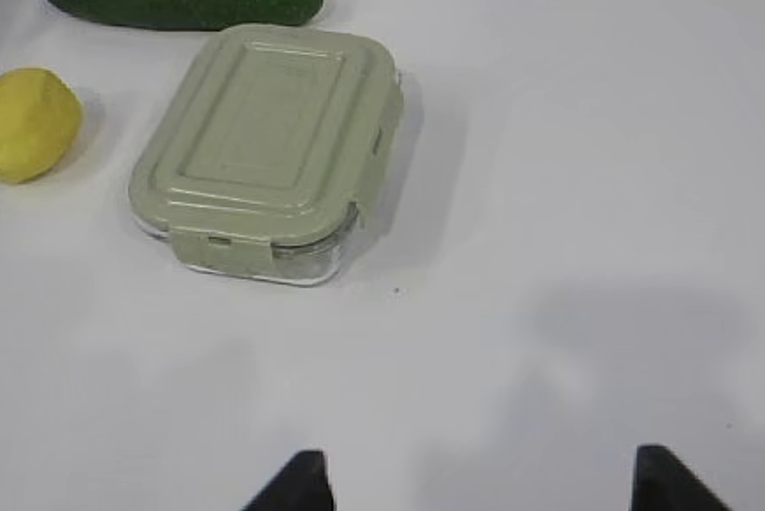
Set the gripper width for the lunch box: how wide is it in millimetres? No need to be exact.
Around 108 mm.
